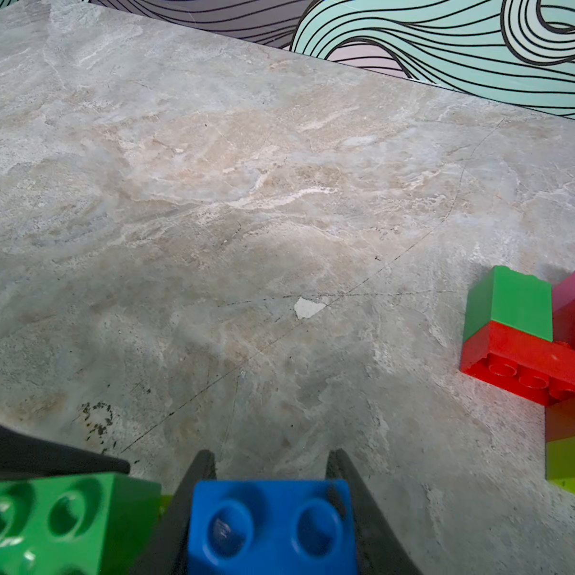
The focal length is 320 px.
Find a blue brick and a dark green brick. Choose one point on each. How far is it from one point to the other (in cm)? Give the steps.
Blue brick: pixel (260, 525), depth ≈ 6.5 cm
Dark green brick: pixel (512, 298), depth ≈ 19.3 cm
Difference in the image plane ≈ 15.3 cm
Depth difference = 19.3 - 6.5 = 12.8 cm
Total distance = sqrt(difference in the image plane^2 + depth difference^2) = sqrt(15.3^2 + 12.8^2) = 19.9 cm
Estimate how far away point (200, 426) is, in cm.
17.9
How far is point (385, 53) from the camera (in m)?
0.40
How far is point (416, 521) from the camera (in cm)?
16.1
